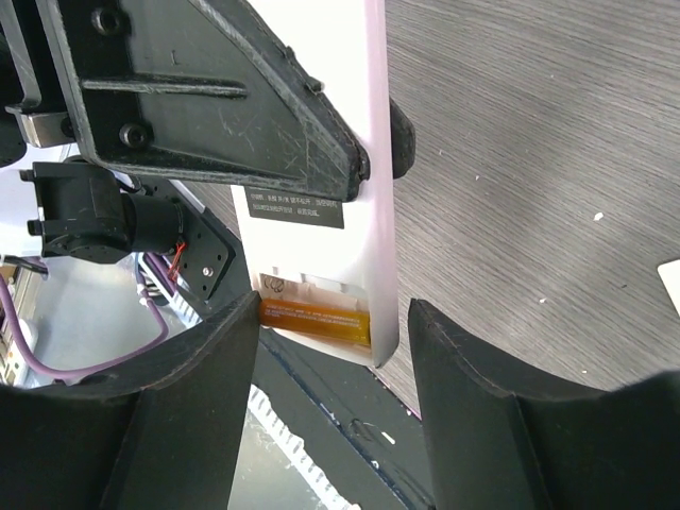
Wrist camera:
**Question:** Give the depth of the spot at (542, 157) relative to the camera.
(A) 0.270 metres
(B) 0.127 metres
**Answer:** (A)

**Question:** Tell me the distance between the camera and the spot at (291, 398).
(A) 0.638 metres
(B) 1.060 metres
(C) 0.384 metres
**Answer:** (C)

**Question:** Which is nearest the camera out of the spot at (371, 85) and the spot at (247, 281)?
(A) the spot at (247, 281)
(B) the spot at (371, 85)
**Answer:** (B)

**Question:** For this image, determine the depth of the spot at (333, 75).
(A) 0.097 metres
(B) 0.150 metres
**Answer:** (A)

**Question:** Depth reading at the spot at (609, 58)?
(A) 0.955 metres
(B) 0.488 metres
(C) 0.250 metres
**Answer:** (C)

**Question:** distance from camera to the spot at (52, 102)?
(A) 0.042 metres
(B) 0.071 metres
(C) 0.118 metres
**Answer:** (C)

